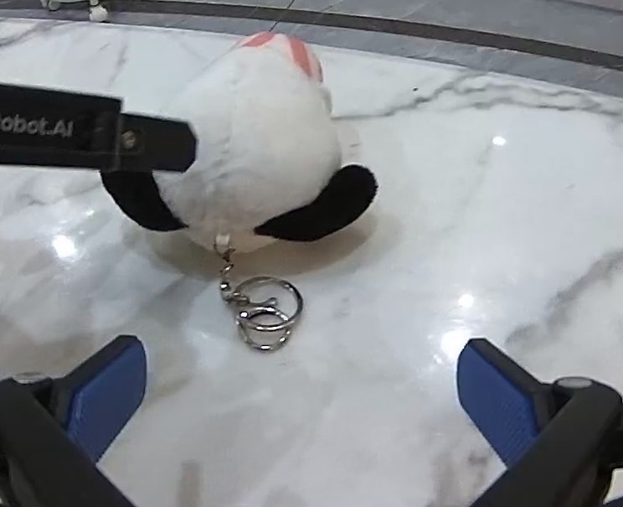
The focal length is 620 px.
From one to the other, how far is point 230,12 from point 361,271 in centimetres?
113.3

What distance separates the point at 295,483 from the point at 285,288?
85mm

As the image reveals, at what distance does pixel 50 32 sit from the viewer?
0.442 metres

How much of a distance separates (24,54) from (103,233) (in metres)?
0.223

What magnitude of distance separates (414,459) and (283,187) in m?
0.114

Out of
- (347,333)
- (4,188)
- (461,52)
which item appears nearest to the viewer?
(347,333)

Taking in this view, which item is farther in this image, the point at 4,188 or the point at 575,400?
the point at 4,188

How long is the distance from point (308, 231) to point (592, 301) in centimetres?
12.5

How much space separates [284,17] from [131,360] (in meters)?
1.203

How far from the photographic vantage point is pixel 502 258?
0.882 feet

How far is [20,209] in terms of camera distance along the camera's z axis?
31.1 cm

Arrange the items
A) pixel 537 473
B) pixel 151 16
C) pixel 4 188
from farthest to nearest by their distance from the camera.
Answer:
pixel 151 16, pixel 4 188, pixel 537 473

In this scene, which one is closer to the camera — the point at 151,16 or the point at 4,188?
the point at 4,188

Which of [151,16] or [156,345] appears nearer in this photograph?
[156,345]

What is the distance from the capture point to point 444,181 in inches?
11.89

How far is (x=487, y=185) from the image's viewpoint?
0.299 m

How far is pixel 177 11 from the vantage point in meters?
1.285

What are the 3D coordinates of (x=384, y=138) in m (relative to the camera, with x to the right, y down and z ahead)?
(0.039, -0.060, 0.326)

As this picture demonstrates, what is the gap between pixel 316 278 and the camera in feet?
0.881

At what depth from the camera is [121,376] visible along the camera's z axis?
125 mm

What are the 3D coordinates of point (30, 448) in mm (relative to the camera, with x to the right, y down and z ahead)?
(-36, 26, 73)

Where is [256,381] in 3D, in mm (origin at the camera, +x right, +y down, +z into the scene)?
(-21, 49, 238)

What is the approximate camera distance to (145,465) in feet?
0.712
